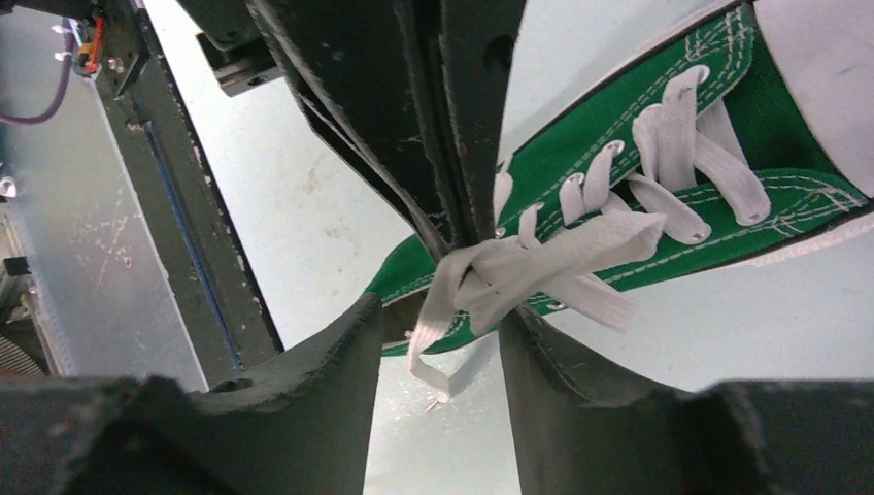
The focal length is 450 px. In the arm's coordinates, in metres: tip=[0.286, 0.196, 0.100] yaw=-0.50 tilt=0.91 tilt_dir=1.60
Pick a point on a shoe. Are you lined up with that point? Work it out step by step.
Shoe: at (681, 179)
Spot straight below the gripper: (540, 262)
Error right in the picture ≈ 0.067 m
Error up in the picture ≈ 0.040 m
Picture right, in the arm's axes = (cos(yaw), sin(yaw)) = (cos(-0.50), sin(-0.50)) = (0.878, -0.479)
Picture up, in the arm's axes = (-sin(yaw), cos(yaw)) = (0.479, 0.878)
Move = error right * picture right + error up * picture up = 0.067 * (0.878, -0.479) + 0.040 * (0.479, 0.878) = (0.078, 0.003) m
Goal = tip + move = (0.286, 0.196) + (0.078, 0.003) = (0.364, 0.199) m
Distance to move = sqrt(0.078^2 + 0.003^2) = 0.078 m
Lined up (within 0.02 m)? 0.078 >= 0.02, so no
